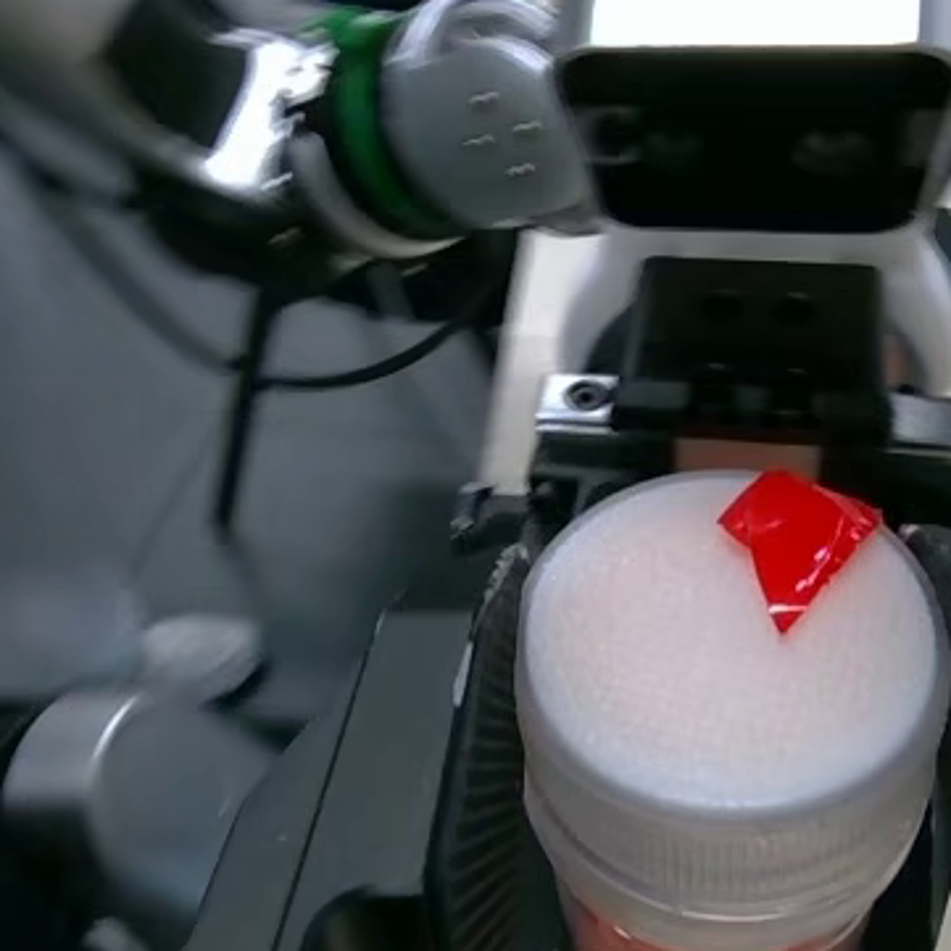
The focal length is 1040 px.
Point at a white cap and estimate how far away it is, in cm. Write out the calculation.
Position in the image: (733, 773)
Opposite edges: (520, 713), (944, 713)
Apparent size = 944 - 520 = 424 px
True size ≈ 3.3 cm
Distance from the camera = focal length × true size / apparent size = 1040 × 3.3 / 424 = 8.1 cm
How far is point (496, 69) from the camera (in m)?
0.229
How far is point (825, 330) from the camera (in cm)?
14.6
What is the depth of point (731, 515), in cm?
9.2
